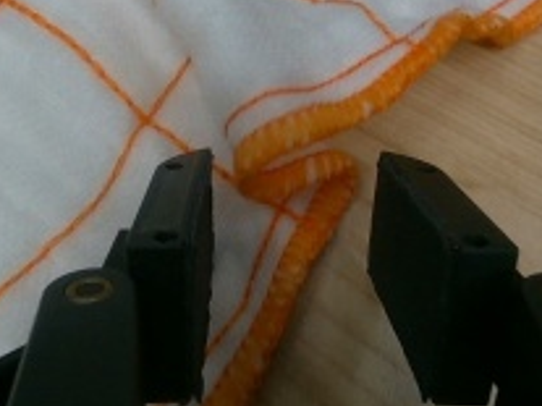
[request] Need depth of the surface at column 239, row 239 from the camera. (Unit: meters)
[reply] Approximately 0.115 m.
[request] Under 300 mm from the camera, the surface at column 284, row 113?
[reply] Yes
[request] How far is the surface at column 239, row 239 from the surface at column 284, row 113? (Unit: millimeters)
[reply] The distance is about 28 mm.
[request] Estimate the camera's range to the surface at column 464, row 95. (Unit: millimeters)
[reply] Estimated at 136 mm.
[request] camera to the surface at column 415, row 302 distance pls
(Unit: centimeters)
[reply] Around 8.1 cm.
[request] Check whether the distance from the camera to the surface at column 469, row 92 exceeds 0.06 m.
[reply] Yes
